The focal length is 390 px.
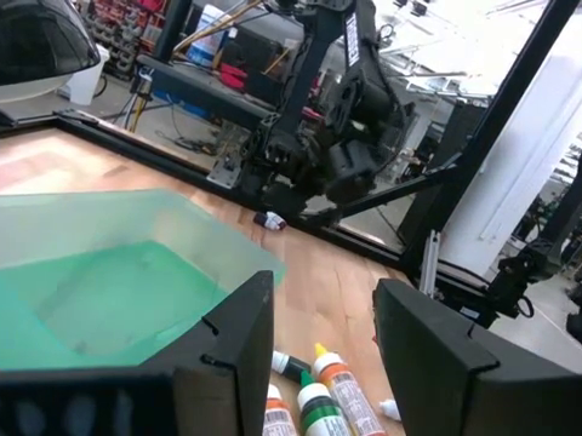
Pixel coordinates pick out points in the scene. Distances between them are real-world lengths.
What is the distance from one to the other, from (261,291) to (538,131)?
128.88 inches

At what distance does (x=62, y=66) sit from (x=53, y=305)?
18.6cm

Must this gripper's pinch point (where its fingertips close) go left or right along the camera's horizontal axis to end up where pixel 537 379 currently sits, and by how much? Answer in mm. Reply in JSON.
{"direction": "right", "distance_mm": 20}

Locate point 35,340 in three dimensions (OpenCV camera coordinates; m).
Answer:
(-0.151, 0.073, 0.230)

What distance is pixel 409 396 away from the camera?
8.3 centimetres

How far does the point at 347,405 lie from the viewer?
11.93 inches

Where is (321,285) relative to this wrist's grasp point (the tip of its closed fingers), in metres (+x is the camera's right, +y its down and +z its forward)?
(0.032, 0.074, 0.437)

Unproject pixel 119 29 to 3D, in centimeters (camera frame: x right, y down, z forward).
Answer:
(-153.0, -168.0, 349.5)

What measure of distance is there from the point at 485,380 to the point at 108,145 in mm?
718

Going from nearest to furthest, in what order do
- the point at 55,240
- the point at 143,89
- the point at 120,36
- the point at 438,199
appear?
the point at 55,240 → the point at 438,199 → the point at 143,89 → the point at 120,36

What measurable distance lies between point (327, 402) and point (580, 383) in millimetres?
281

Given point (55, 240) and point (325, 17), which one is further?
point (325, 17)

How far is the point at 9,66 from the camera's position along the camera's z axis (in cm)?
24.9

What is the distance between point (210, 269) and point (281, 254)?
0.477ft

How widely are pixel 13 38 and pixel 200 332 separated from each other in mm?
273

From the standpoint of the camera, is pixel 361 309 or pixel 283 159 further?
pixel 283 159

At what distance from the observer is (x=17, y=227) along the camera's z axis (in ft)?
1.067

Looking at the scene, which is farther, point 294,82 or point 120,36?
point 120,36

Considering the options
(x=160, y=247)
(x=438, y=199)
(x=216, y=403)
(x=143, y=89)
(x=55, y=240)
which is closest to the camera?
(x=216, y=403)

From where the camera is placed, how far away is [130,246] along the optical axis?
1.436 ft

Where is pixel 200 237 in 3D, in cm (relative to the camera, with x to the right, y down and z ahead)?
(-10.6, 2.4, 46.1)

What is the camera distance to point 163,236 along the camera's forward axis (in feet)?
1.552

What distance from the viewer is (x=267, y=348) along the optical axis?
8.8cm

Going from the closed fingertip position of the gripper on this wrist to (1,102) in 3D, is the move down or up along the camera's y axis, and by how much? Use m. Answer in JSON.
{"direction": "up", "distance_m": 0.097}

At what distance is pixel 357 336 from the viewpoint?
46.7 cm

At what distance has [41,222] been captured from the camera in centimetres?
34.2

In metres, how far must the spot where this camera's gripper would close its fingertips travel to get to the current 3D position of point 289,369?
0.265
